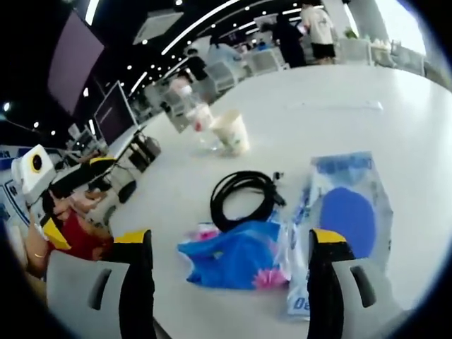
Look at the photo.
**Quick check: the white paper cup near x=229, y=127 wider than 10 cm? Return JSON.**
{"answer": false}

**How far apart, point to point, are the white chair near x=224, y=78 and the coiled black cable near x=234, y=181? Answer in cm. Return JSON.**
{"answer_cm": 234.3}

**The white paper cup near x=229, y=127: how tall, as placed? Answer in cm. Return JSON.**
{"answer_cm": 7.7}

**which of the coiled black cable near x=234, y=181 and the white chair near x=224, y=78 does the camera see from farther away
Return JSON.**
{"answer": "white chair"}

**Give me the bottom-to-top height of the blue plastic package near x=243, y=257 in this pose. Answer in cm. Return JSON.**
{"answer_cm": 4.5}

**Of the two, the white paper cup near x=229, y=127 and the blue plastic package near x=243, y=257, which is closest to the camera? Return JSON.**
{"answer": "blue plastic package"}

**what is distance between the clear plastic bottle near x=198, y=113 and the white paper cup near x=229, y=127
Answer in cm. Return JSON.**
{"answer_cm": 9.8}

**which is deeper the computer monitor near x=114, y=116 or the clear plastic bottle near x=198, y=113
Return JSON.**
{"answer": "computer monitor"}

